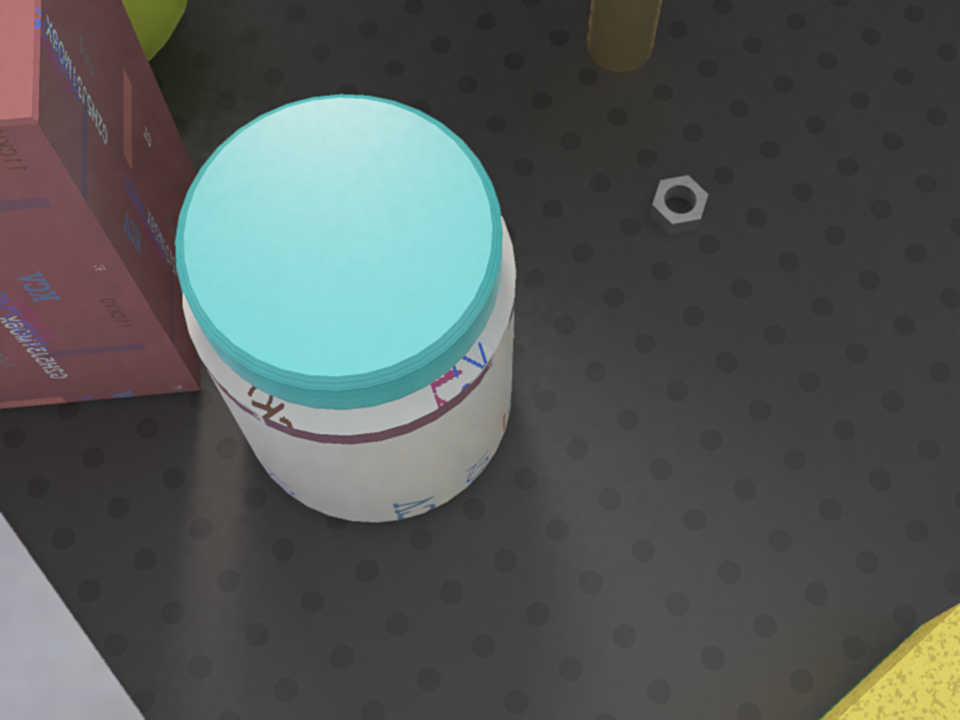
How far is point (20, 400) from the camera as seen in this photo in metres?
0.331

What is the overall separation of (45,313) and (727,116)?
18.7 cm

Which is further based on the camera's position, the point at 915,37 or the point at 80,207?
the point at 915,37

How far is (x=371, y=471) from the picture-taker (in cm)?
28.1

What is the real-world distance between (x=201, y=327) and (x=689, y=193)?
15.4cm

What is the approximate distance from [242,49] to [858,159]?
0.561 feet

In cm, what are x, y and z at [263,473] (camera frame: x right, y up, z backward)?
(-5.3, -2.8, -33.1)

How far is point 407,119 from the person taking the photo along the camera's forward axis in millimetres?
258

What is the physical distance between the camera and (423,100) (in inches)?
14.49

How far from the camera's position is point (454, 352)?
24.8 cm

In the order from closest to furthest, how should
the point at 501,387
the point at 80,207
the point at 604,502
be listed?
the point at 80,207 < the point at 501,387 < the point at 604,502

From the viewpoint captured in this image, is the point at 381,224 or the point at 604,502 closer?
the point at 381,224

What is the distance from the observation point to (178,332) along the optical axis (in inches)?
12.38

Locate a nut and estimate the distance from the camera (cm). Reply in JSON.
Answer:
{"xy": [682, 191], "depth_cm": 35.4}

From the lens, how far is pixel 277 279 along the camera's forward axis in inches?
9.69

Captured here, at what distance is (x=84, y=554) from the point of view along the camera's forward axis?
1.064ft

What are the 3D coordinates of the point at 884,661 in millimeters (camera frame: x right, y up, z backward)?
(91, -68, -303)

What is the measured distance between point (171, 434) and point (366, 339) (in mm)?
111
